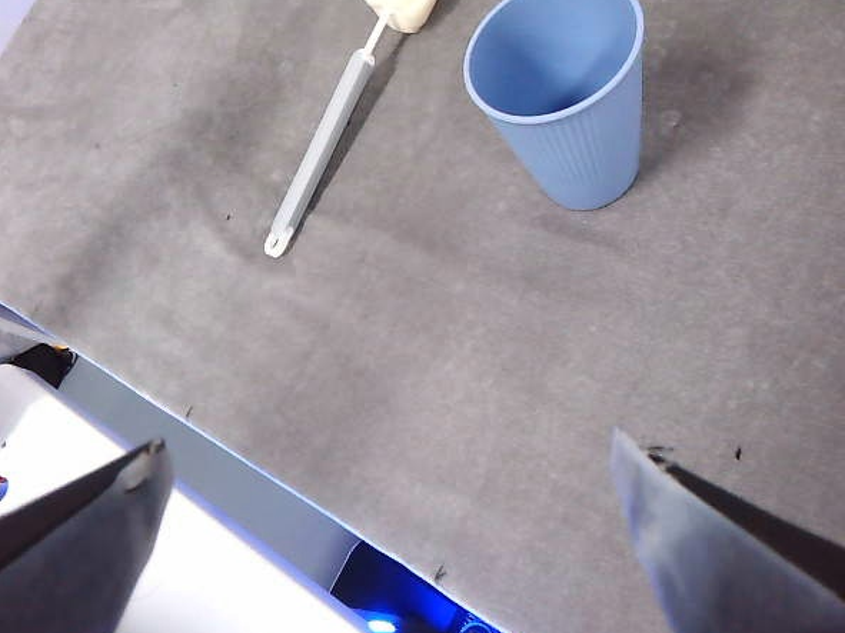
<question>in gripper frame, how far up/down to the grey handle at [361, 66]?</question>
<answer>0.083 m up</answer>
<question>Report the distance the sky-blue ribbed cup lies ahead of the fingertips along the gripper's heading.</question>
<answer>0.268 m</answer>
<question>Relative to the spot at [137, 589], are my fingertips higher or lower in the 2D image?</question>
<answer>higher</answer>
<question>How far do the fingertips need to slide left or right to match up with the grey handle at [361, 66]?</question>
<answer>0.027 m left</answer>
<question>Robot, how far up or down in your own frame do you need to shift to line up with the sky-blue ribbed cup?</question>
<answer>0.085 m up</answer>
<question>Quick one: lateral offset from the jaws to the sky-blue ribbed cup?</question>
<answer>0.085 m right</answer>
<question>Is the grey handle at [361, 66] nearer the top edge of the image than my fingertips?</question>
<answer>yes</answer>
